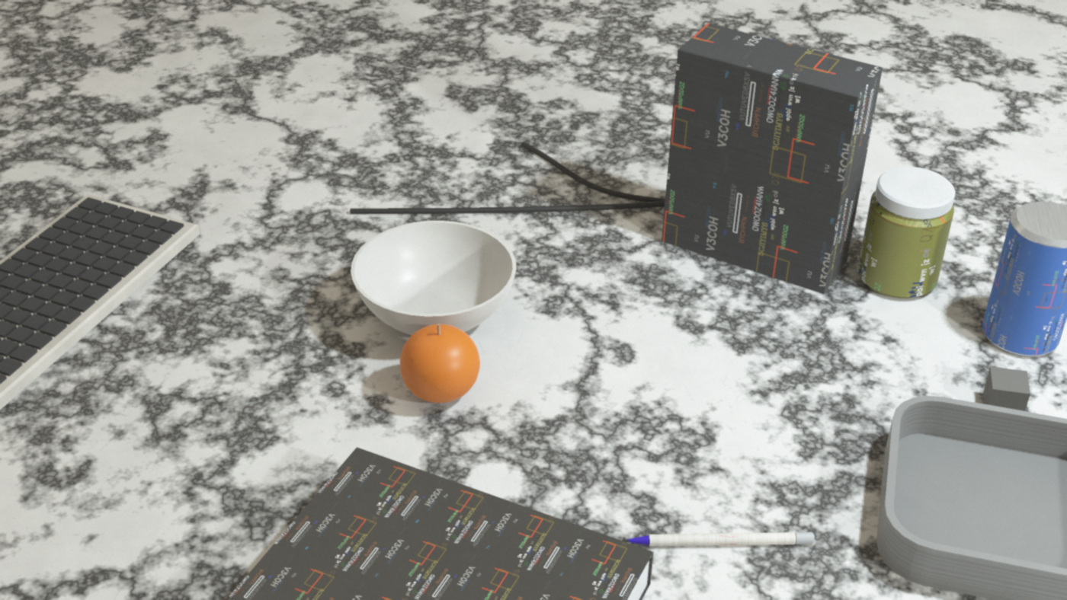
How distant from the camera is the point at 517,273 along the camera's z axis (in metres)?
1.284

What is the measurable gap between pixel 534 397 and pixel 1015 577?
1.303 feet

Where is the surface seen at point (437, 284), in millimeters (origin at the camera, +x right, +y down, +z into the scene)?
(-88, -14, 1260)

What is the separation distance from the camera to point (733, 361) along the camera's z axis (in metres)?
1.186

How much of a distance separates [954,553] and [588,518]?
10.31 inches

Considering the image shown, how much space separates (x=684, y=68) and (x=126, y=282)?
532mm

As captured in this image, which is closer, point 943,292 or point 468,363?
point 468,363

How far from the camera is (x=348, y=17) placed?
5.627 ft

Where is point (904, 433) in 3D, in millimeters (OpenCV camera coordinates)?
(296, 107, 1104)

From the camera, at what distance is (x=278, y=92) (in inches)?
61.31

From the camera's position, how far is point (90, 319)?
120.0cm

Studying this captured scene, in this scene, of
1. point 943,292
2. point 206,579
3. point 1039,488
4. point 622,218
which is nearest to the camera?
point 206,579

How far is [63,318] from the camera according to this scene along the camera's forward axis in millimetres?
1192

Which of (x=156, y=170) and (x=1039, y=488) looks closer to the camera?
(x=1039, y=488)

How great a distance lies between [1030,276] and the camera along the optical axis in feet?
3.761

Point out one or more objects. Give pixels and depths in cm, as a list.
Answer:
- can [1030,282]: 115.0 cm

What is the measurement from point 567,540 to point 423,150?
1.987 feet

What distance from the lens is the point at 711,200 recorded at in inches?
50.15
